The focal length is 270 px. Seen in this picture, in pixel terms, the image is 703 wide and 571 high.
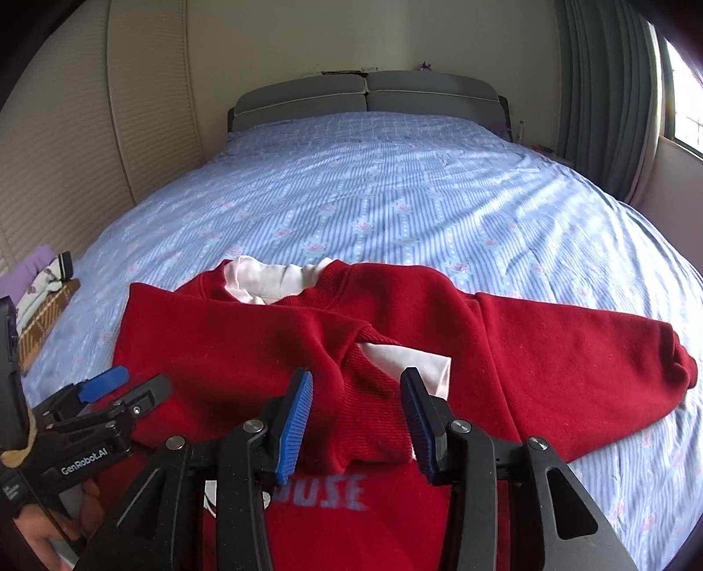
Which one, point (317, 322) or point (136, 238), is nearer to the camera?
point (317, 322)

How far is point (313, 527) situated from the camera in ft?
0.359

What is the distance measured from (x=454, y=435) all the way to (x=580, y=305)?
0.251 m

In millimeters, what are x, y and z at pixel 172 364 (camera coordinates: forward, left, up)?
(174, 144, -49)

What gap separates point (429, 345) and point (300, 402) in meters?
0.109

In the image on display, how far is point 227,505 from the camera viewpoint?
43 millimetres

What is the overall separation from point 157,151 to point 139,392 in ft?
6.441

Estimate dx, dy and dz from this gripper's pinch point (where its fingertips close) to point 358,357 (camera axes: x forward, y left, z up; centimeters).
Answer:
(3.3, -0.1, 0.3)

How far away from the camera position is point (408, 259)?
0.874ft

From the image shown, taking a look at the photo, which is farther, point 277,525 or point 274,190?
point 274,190

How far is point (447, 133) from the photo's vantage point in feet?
3.213

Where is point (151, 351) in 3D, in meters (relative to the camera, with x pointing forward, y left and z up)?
(0.184, 0.178, -0.043)

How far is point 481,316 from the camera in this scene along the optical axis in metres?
0.194

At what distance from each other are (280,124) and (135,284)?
150.5cm

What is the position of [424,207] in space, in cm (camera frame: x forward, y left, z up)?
(35.6, -9.8, 13.4)

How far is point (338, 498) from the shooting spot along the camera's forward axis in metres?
0.123

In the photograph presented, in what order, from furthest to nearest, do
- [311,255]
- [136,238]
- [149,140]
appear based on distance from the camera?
[149,140], [136,238], [311,255]

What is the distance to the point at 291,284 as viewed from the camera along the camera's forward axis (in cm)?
24.6

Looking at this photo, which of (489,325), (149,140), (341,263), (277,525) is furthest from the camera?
(149,140)

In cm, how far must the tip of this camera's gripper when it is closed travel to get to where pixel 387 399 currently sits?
2.8

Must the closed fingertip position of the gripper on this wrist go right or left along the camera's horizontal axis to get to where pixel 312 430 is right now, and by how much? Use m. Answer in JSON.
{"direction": "left", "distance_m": 0.023}

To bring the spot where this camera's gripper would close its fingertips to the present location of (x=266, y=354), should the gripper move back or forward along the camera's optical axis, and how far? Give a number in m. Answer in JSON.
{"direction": "forward", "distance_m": 0.043}

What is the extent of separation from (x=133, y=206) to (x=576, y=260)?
191.8cm

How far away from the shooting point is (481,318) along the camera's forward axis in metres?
0.192

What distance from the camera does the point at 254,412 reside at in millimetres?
141

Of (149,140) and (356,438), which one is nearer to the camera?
(356,438)

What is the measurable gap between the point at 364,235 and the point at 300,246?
0.075m
